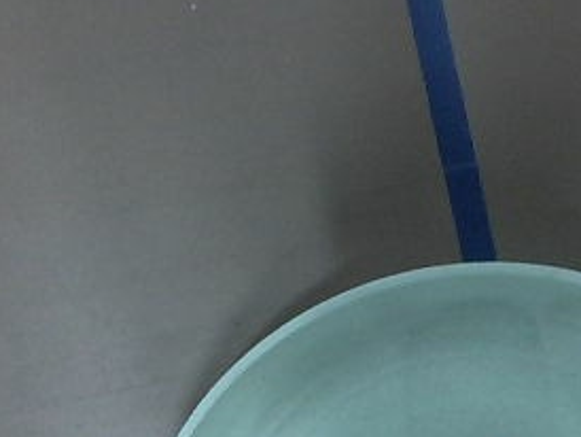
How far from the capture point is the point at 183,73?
28.4 cm

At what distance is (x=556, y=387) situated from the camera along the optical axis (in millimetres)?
277

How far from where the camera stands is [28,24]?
287 mm

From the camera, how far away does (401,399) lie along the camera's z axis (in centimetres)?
28.3

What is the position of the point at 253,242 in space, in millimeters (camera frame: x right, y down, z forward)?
(-11, 7, 286)

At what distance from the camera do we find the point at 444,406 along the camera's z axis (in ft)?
0.925

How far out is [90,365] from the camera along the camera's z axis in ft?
0.968

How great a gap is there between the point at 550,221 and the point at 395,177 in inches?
1.82

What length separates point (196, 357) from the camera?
291 millimetres

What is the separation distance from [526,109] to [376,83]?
4.3 cm

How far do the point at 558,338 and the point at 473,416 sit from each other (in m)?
0.034

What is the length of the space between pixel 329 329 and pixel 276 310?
1.01 inches

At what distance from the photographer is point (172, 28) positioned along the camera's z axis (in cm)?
28.3

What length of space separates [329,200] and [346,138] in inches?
0.71

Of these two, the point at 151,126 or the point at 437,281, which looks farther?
the point at 151,126

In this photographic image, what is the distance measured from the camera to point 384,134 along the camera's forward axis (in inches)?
10.99

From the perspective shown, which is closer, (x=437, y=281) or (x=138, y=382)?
(x=437, y=281)

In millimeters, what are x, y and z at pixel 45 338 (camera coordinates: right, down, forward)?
(-72, 36, 296)

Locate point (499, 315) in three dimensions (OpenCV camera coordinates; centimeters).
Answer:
(5.9, 2.7, 27.1)

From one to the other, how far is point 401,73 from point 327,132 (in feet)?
0.088
